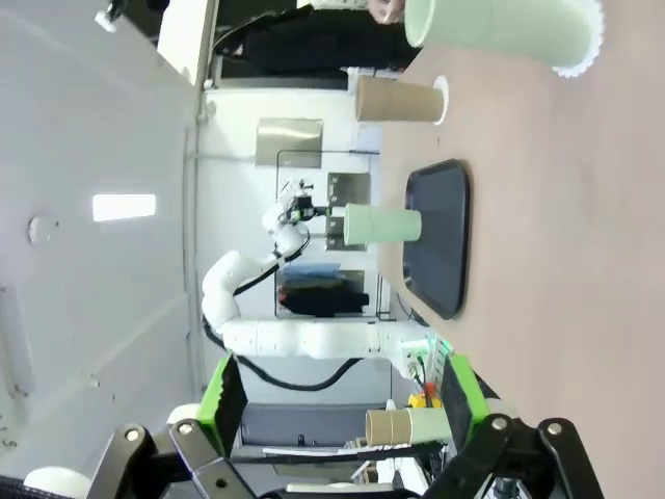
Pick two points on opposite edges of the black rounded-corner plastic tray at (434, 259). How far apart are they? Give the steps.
Actual size ≈ 26.3 cm
Opposite edges: (433, 309), (440, 163)
Size in pixels = √((440 − 433)² + (309 − 163)²) = 146 px
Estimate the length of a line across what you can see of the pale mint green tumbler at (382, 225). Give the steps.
Actual size ≈ 7.1 cm
Opposite edges: (382, 208), (382, 242)
Size in pixels = 242 − 208 = 34 px
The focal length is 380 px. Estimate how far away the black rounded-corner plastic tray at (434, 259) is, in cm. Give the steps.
Depth = focal length × actual size ÷ size in pixels = 380 × 26.3 ÷ 146 = 68.5 cm
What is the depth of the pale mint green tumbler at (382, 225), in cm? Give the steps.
Depth = focal length × actual size ÷ size in pixels = 380 × 7.1 ÷ 34 = 79.4 cm
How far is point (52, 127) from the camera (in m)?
1.56
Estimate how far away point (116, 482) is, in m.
0.07
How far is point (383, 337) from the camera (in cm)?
110.4
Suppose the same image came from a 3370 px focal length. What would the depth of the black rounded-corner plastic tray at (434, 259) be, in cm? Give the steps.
Depth = focal length × actual size ÷ size in pixels = 3370 × 26.3 ÷ 146 = 607.1 cm
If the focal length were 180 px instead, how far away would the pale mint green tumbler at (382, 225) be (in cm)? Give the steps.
Depth = focal length × actual size ÷ size in pixels = 180 × 7.1 ÷ 34 = 37.6 cm
